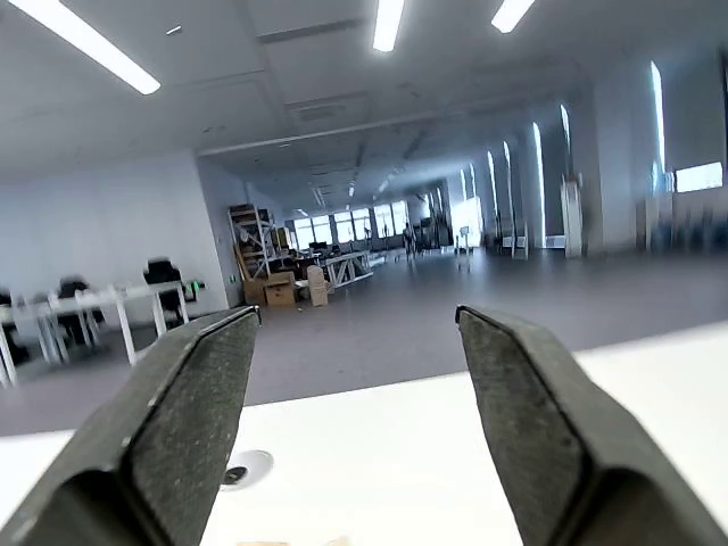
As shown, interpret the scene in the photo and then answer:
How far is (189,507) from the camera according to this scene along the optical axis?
2.55 inches

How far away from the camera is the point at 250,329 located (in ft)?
0.315

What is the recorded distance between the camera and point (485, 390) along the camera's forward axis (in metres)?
0.083

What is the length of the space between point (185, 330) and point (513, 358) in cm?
6.9

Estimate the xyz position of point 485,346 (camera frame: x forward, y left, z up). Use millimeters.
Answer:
(82, -30, -12)

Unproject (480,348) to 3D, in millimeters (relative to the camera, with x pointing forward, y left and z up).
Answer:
(85, -29, -13)

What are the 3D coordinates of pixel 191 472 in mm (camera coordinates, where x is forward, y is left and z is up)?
(66, 32, -34)

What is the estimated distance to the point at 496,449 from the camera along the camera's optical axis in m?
0.078

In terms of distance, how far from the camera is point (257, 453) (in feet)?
1.262

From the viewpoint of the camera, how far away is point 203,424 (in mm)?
70

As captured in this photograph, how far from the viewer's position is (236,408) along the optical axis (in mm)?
86

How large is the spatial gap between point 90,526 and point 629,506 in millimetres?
78

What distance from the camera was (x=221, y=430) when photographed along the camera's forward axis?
0.078 m

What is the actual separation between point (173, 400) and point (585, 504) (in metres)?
0.069

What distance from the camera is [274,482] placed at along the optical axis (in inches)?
13.09

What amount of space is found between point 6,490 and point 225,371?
49.4 cm
